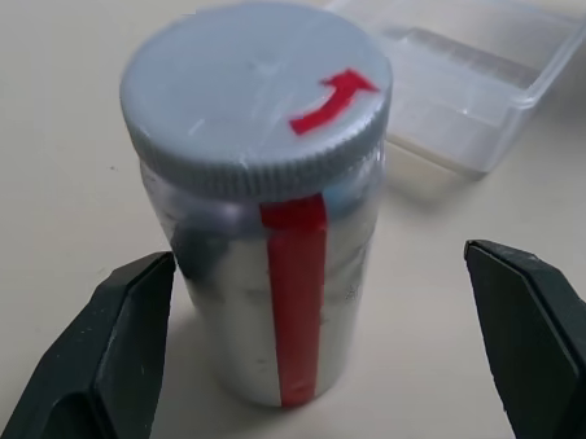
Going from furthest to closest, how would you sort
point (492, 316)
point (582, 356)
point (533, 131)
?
point (533, 131) > point (492, 316) > point (582, 356)

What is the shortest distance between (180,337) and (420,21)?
0.25 metres

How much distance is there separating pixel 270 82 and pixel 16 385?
14.7cm

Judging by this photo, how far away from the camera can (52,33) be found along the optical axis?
31.3cm

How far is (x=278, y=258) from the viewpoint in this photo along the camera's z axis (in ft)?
0.32

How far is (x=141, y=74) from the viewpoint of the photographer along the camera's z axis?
9.5 cm

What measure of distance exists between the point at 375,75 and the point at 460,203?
0.15 metres

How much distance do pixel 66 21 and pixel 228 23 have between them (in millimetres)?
265

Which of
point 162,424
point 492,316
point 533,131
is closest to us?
point 492,316

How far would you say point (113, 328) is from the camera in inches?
3.43

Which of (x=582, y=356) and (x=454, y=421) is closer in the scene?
(x=582, y=356)

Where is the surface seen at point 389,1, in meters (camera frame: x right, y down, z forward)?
(0.063, -0.141, 0.339)

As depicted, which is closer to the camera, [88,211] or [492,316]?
[492,316]

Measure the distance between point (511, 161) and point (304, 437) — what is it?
6.35 inches

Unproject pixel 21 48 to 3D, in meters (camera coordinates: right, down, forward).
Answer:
(-0.159, -0.101, 0.302)

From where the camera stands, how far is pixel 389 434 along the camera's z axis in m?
0.16

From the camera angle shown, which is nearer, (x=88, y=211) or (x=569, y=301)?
(x=569, y=301)

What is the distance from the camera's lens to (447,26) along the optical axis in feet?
1.05

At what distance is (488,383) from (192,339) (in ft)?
0.34

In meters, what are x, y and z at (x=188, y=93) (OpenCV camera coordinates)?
(-0.018, -0.022, 0.092)

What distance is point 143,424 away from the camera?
0.09m

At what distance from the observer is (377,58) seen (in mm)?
97

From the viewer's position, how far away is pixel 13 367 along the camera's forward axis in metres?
0.18
